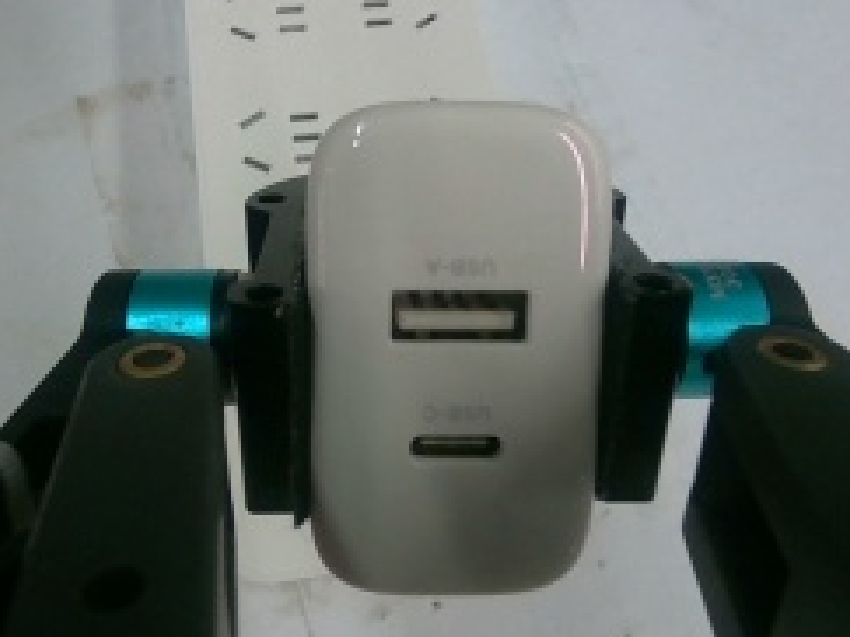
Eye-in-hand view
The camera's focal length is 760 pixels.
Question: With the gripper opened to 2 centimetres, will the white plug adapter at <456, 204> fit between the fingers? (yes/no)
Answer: No

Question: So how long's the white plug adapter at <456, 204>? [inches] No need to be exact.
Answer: About 2 inches

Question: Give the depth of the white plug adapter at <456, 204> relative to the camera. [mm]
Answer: About 88 millimetres

